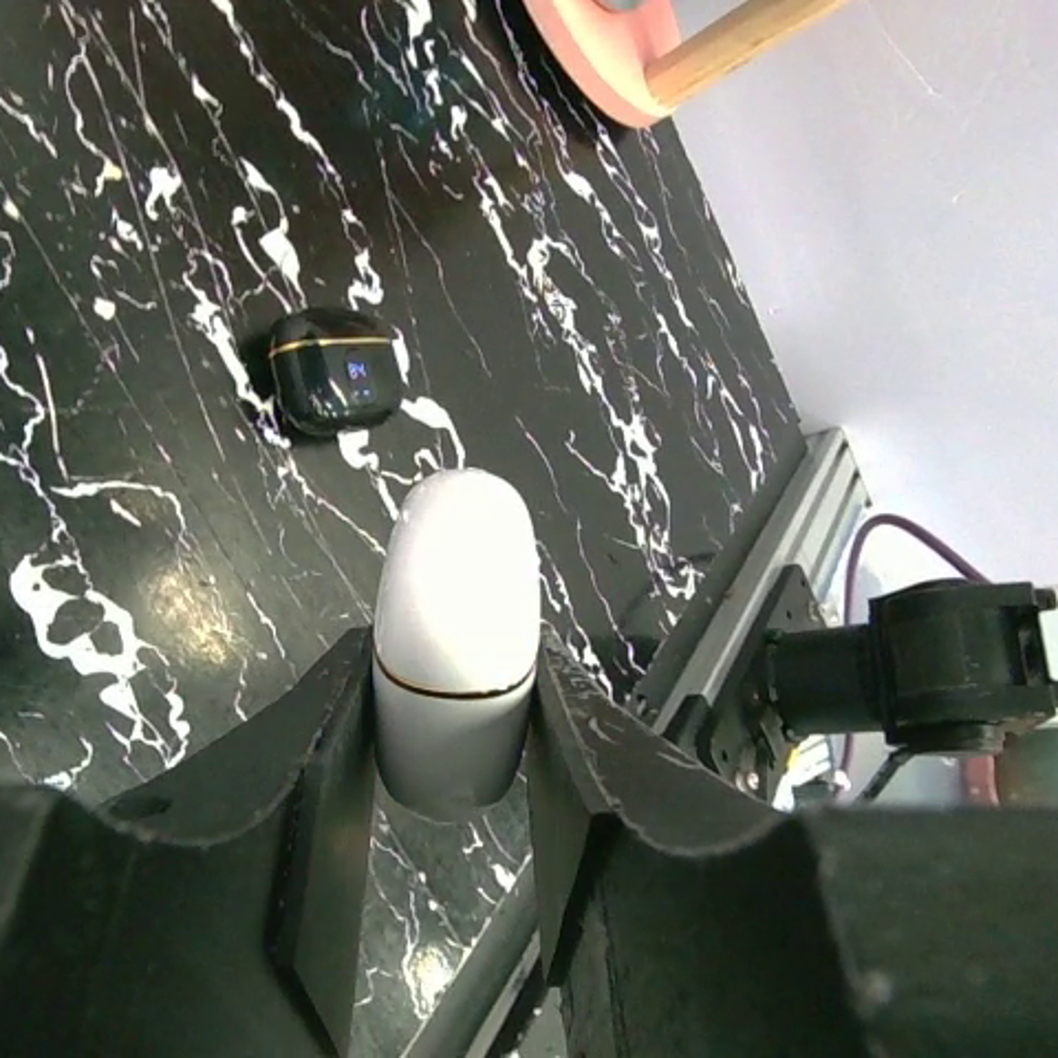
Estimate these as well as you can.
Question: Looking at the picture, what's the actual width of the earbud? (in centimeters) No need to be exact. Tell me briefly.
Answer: For the earbud, the width is 2 centimeters.

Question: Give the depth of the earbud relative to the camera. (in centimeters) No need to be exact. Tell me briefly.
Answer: The z-distance from the camera to the earbud is 11 centimeters.

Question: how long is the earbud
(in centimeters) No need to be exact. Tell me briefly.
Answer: The maximum extent of the earbud is roughly 5 centimeters.

